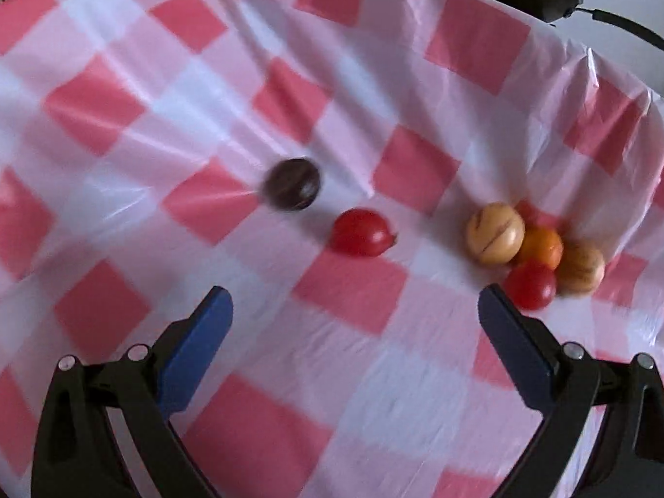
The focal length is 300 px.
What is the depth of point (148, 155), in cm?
15.7
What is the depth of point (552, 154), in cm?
17.7
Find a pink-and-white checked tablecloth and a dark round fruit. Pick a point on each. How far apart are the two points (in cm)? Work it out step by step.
Pink-and-white checked tablecloth: at (358, 371), depth ~ 13.6 cm
Dark round fruit: at (293, 189), depth ~ 19.9 cm
Gap across the image ~ 10.5 cm
Depth gap = 19.9 - 13.6 = 6.3 cm
Straight-line distance = sqrt(gap across the image**2 + depth gap**2) = sqrt(10.5**2 + 6.3**2) = 12.2 cm
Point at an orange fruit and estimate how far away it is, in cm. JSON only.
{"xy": [541, 248], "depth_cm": 19.1}
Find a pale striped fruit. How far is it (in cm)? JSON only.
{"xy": [494, 233], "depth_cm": 18.8}
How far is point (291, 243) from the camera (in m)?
0.19
